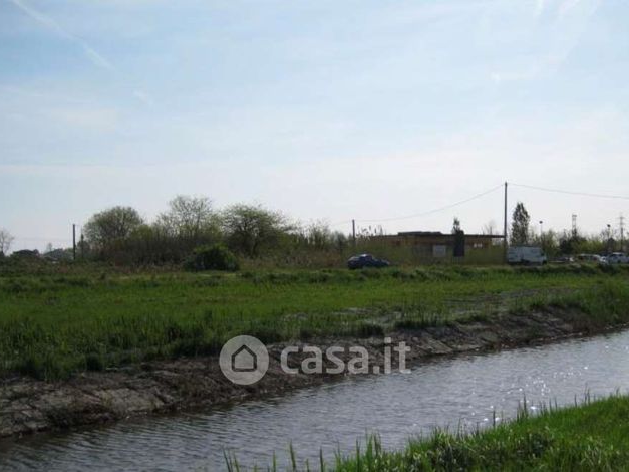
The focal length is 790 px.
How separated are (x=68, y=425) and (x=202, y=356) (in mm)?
4376

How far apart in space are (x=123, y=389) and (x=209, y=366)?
2.35 meters

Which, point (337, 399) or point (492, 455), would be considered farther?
point (337, 399)

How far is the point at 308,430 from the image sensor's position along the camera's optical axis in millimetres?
13148

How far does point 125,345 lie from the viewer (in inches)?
695

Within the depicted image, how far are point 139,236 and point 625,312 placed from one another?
172 ft

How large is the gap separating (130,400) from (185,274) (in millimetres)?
29725

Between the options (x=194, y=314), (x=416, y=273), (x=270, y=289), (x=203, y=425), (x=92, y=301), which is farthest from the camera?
(x=416, y=273)

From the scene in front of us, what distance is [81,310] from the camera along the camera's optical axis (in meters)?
23.1

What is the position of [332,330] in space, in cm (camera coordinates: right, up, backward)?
(49, -258, -2150)

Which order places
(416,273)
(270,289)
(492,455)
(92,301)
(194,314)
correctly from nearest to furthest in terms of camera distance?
(492,455), (194,314), (92,301), (270,289), (416,273)

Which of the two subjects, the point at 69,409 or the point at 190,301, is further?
the point at 190,301

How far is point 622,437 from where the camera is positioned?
938 cm

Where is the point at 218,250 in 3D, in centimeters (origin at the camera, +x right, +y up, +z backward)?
(-666, -101, -5460)

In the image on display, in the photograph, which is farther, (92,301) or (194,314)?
(92,301)

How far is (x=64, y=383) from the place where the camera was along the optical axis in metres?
14.8

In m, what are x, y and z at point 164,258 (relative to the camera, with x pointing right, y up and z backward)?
(-13.43, -2.02, -70.45)

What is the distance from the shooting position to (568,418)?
35.4ft

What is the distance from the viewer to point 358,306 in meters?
28.3

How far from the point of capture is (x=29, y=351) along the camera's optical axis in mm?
15624

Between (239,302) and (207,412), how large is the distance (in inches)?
494

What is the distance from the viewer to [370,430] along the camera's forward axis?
13046mm

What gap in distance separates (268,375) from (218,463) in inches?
251
